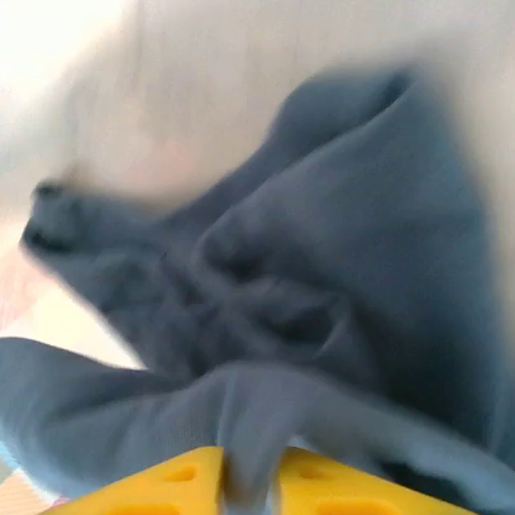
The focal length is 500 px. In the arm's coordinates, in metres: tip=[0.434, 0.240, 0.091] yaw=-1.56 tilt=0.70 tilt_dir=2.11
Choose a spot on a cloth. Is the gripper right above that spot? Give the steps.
Cloth: at (346, 284)
Going straight down, the gripper lands at: (382, 288)
Offset right in the picture ≈ -0.009 m
Offset up in the picture ≈ -0.003 m
Picture right, in the arm's axes = (cos(yaw), sin(yaw)) = (cos(-1.56), sin(-1.56)) = (0.011, -1.000)
Picture up, in the arm's axes = (-sin(yaw), cos(yaw)) = (1.000, 0.011)
Move = offset right * picture right + offset up * picture up = -0.009 * (0.011, -1.000) + (-0.003) * (1.000, 0.011) = (-0.003, 0.009) m
Goal = tip + move = (0.434, 0.240) + (-0.003, 0.009) = (0.431, 0.249) m
Distance to move = sqrt((-0.003)^2 + 0.009^2) = 0.009 m
Lined up (within 0.02 m)? 0.009 < 0.02, so yes
